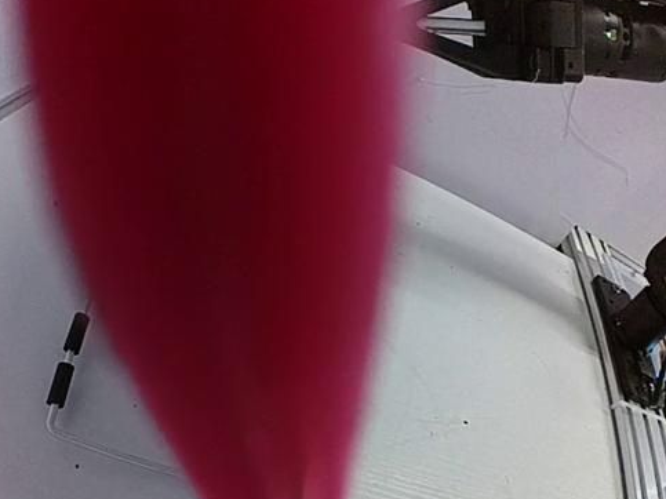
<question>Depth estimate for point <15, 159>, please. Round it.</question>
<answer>33 centimetres</answer>
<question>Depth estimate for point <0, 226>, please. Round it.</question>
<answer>28 centimetres</answer>
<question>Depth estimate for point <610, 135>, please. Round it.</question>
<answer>51 centimetres</answer>
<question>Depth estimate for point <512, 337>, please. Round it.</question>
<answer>41 centimetres</answer>
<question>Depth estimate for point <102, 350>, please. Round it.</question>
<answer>26 centimetres</answer>
